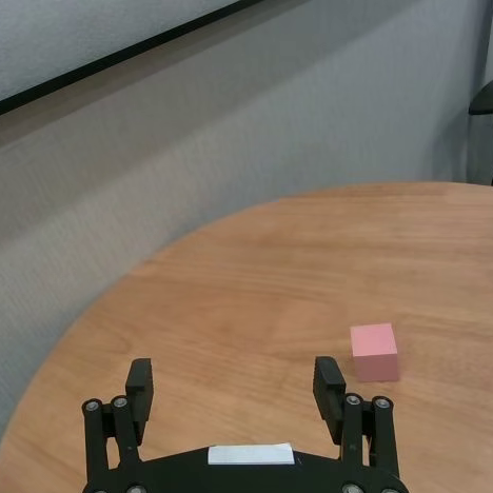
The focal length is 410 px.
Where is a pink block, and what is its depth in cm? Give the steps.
Pixel: (374, 347)
Edges: (371, 324), (377, 380)
Size in pixels = √((377 − 371)² + (380 − 324)²) = 56 px
Real size ≈ 4.1 cm
Depth = focal length × real size / size in pixels = 410 × 4.1 / 56 = 30.0 cm
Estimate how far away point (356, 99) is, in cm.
82.4
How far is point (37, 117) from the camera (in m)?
0.440
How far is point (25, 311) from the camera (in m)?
0.480
